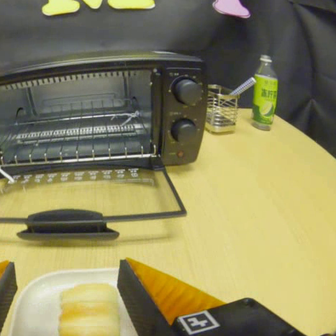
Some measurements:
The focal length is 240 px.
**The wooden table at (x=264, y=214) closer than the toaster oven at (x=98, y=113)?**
yes

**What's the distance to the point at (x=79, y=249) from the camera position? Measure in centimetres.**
about 22.2cm

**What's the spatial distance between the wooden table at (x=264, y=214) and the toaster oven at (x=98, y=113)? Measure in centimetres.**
about 36.5cm

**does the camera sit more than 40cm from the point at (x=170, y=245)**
no

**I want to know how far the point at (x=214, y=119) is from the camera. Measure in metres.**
about 0.497m

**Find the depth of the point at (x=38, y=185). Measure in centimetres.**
about 30.2cm

